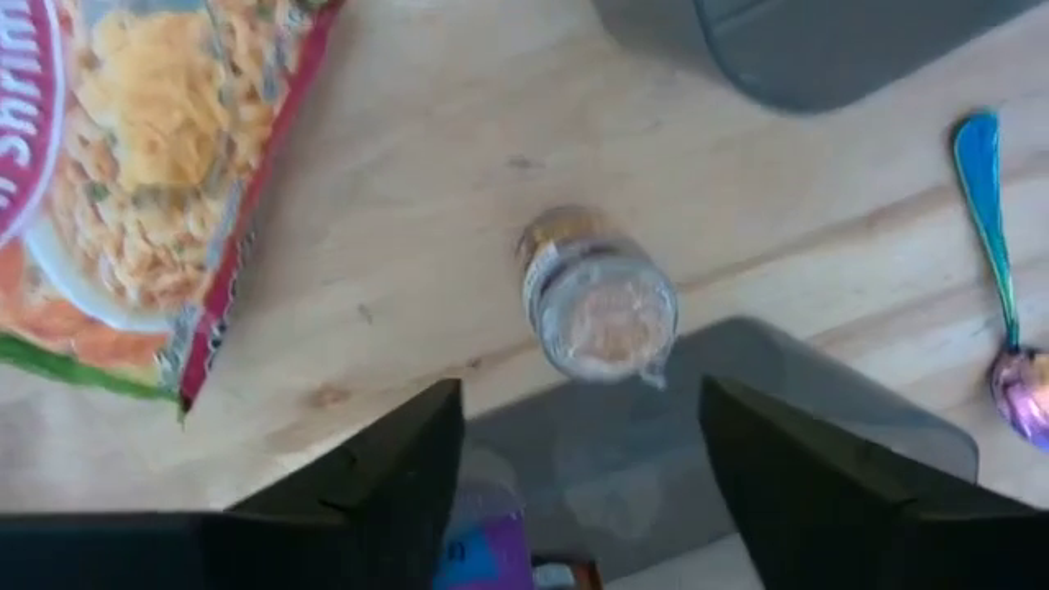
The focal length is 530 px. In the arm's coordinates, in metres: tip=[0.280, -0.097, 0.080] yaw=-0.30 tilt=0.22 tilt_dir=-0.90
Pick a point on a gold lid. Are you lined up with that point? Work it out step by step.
Gold lid: at (599, 304)
Spot straight below the gripper: (545, 318)
Offset right in the image ~ 0.013 m
Offset up in the image ~ 0.006 m
Image right, in the arm's axes = (cos(yaw), sin(yaw)) = (cos(-0.30), sin(-0.30)) = (0.955, -0.296)
Image up, in the arm's axes = (-sin(yaw), cos(yaw)) = (0.296, 0.955)
Move = offset right * image right + offset up * image up = 0.013 * (0.955, -0.296) + 0.006 * (0.296, 0.955) = (0.014, 0.002) m
New position = tip + move = (0.280, -0.097) + (0.014, 0.002) = (0.294, -0.095) m
Length of the move = sqrt(0.014**2 + 0.002**2) = 0.014 m
Lined up (within 0.02 m)? 0.014 < 0.02, so yes
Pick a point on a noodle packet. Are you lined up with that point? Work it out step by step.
Noodle packet: at (133, 181)
Spot straight below the gripper: (545, 318)
Offset right in the image ~ -0.092 m
Offset up in the image ~ 0.039 m
Image right, in the arm's axes = (cos(yaw), sin(yaw)) = (cos(-0.30), sin(-0.30)) = (0.955, -0.296)
Image up, in the arm's axes = (-sin(yaw), cos(yaw)) = (0.296, 0.955)
Move = offset right * image right + offset up * image up = -0.092 * (0.955, -0.296) + 0.039 * (0.296, 0.955) = (-0.076, 0.064) m
New position = tip + move = (0.280, -0.097) + (-0.076, 0.064) = (0.204, -0.033) m
Length of the move = sqrt((-0.076)**2 + 0.064**2) = 0.099 m
Lined up (within 0.02 m)? 0.099 >= 0.02, so no
